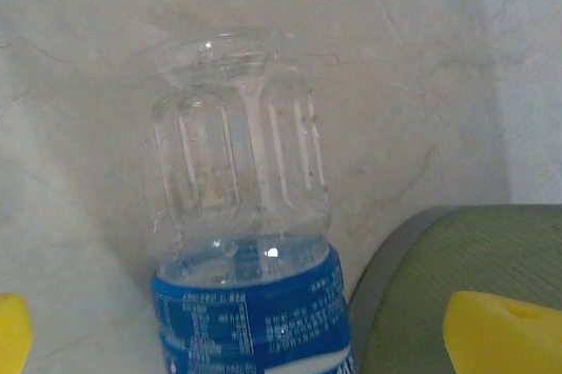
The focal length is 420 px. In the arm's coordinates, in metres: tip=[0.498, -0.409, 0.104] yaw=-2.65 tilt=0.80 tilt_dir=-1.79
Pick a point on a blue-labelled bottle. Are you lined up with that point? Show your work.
Blue-labelled bottle: pixel (250, 298)
Spot straight below the gripper: (172, 291)
Offset right in the image: about 0.015 m
Offset up in the image: about 0.000 m
Image right, in the arm's axes = (cos(yaw), sin(yaw)) = (cos(-2.65), sin(-2.65)) = (-0.882, -0.472)
Image up, in the arm's axes = (-sin(yaw), cos(yaw)) = (0.472, -0.882)
Move = offset right * image right + offset up * image up = 0.015 * (-0.882, -0.472) + 0.000 * (0.472, -0.882) = (-0.013, -0.007) m
Target = tip + move = (0.498, -0.409) + (-0.013, -0.007) = (0.485, -0.416) m
Length of the move = sqrt((-0.013)^2 + (-0.007)^2) = 0.015 m
Lined up (within 0.02 m)? 0.015 < 0.02, so yes
